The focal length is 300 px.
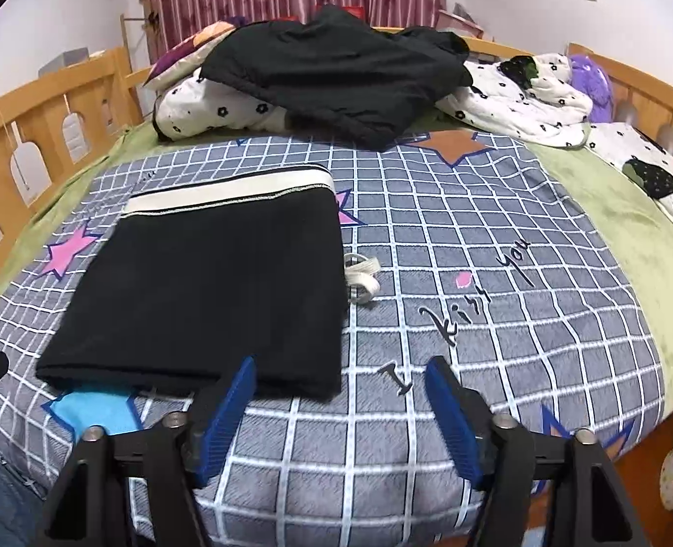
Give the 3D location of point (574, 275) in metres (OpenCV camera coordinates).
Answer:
(0.280, 0.001, 0.277)

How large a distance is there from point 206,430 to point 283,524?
143mm

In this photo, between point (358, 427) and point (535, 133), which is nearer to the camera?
point (358, 427)

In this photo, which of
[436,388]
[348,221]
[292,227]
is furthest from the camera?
[348,221]

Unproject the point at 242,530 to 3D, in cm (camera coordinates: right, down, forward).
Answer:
(-6.3, 17.0, 14.0)

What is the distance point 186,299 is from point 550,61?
1.409 metres

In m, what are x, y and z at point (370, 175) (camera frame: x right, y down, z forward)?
(0.053, -0.152, 0.453)

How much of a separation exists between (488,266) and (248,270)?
0.246 meters

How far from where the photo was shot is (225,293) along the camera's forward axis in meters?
0.236

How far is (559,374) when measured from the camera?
196 millimetres

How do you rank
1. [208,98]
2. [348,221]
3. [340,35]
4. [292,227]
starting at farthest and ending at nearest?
[208,98]
[340,35]
[348,221]
[292,227]

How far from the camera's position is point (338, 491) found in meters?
0.159

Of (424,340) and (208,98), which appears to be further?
(208,98)

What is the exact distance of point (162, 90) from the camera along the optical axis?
0.635 meters

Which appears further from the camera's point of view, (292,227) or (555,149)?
(555,149)

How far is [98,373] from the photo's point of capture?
18.8 centimetres

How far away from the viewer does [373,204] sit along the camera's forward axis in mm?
401

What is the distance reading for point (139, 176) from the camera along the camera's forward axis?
0.543 m

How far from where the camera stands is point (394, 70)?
1.578ft

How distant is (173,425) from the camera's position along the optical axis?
67mm

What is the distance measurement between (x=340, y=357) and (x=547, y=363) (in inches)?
7.06

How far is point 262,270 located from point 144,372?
0.426 ft

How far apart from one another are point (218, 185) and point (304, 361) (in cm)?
24.2
